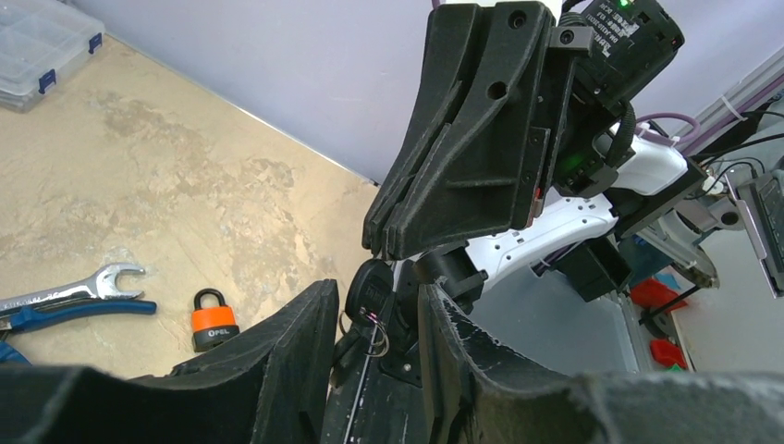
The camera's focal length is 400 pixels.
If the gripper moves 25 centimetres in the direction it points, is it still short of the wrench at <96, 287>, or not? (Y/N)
N
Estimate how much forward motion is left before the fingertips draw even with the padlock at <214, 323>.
12.3 centimetres
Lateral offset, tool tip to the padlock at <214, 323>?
Left 18.8 centimetres
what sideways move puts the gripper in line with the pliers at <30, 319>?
Left 31.5 centimetres
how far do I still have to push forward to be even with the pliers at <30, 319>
8.9 centimetres
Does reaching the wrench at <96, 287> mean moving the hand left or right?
Left
